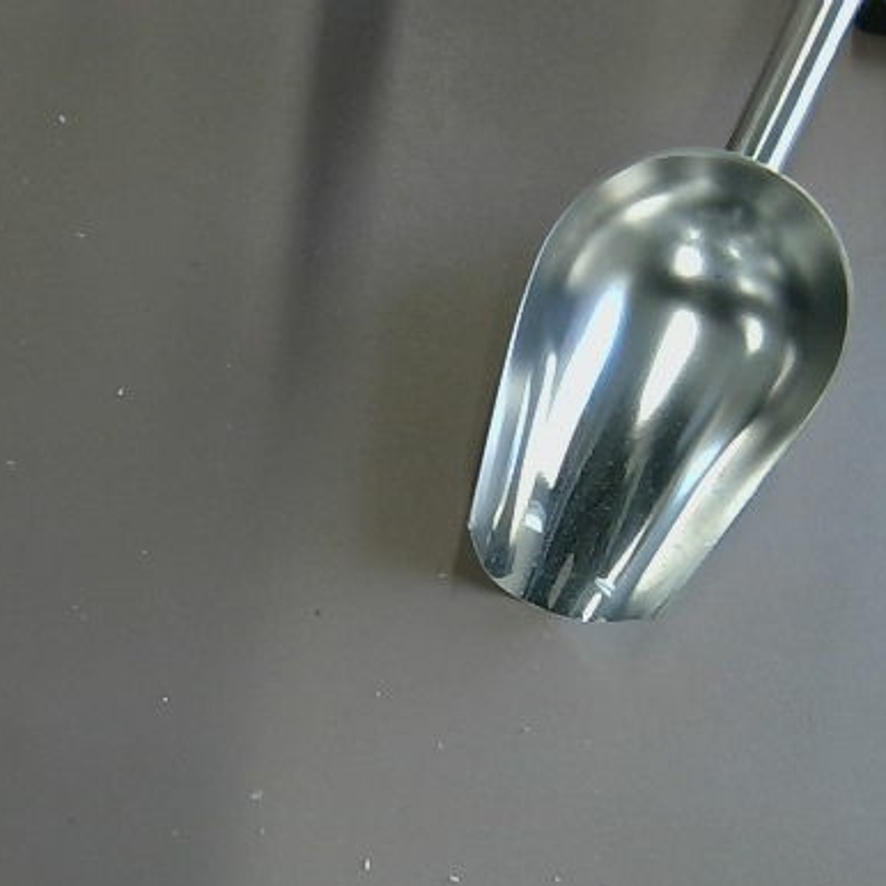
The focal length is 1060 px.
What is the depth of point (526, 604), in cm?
35.4
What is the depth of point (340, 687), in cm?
35.0
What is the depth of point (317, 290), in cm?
35.4
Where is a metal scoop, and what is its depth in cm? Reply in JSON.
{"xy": [682, 320], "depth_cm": 32.8}
